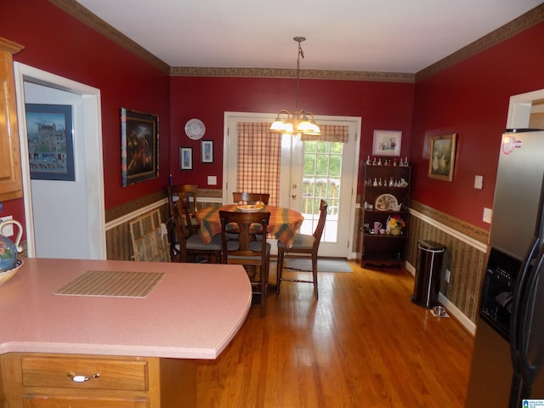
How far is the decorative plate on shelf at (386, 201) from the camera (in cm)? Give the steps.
Endpoints: (374, 204), (401, 204)
Actual span ≈ 37.6 cm
Span in pixels = 401 - 374 = 27 px
Focal length ≈ 360 px
Distance from the camera = focal length × actual span / span in pixels = 360 × 37.6 / 27 = 501.3 cm
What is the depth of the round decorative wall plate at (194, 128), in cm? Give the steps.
Endpoints: (194, 118), (194, 140)
Actual span ≈ 32.7 cm
Span in pixels = 140 - 118 = 22 px
Distance from the camera = focal length × actual span / span in pixels = 360 × 32.7 / 22 = 535.1 cm
